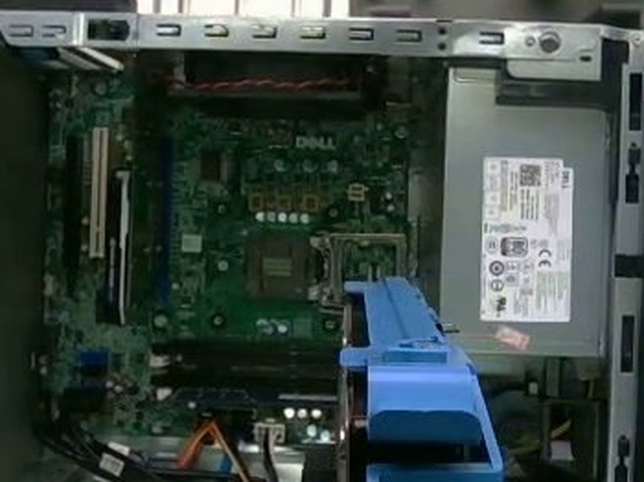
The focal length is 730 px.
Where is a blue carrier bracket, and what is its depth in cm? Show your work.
Pixel: (437, 466)
Endpoints: (367, 461), (497, 448)
Apparent size = sqrt((497 - 367)**2 + (461 - 448)**2) = 131 px
Physical size ~ 2.1 cm
Depth = focal length * physical size / apparent size = 730 * 2.1 / 131 = 11.7 cm
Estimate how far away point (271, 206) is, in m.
0.489
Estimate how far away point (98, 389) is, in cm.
48.5
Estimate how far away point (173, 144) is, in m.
0.491
